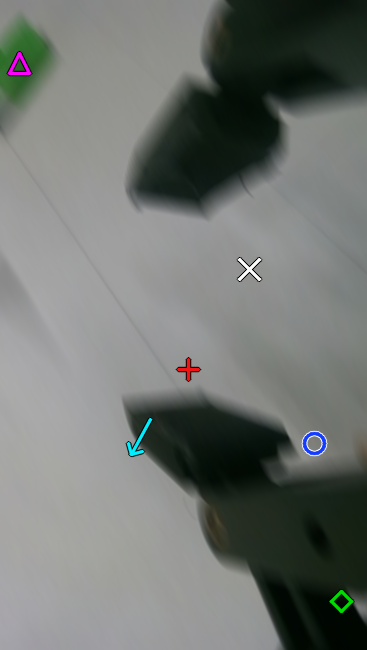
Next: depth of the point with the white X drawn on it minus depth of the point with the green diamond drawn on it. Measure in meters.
0.080 meters.
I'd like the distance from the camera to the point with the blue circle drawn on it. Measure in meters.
0.128 meters.
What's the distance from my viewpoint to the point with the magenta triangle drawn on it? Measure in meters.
0.203 meters.
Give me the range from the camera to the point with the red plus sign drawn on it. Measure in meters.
0.155 meters.
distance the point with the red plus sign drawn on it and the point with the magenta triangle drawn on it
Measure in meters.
0.216 meters.
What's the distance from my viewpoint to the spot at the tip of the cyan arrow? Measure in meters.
0.168 meters.
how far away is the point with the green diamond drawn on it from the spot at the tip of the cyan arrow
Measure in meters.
0.120 meters.
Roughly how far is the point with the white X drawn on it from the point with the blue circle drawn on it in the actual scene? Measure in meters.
0.075 meters.
